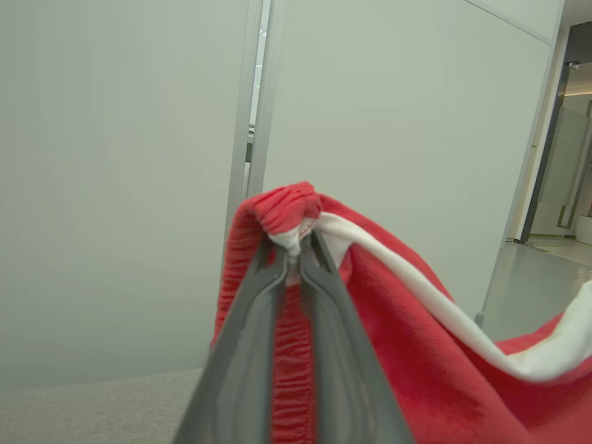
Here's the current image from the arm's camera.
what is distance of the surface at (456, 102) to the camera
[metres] 0.922
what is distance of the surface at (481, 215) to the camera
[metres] 1.088
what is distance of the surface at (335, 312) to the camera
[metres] 0.069
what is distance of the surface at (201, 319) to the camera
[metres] 0.758
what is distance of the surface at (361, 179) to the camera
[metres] 0.848
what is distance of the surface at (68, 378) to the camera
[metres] 0.649
